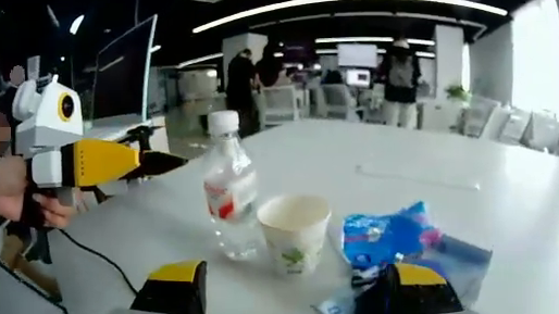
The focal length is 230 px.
<question>Which of the paper cup or the bottle seen at x=230, y=171 survives longer if the picture is cropped downward from its top?</question>
<answer>the paper cup</answer>
<question>Scanning the photo from top to bottom, do you reach the bottle seen at x=230, y=171 after the paper cup?</question>
<answer>no</answer>
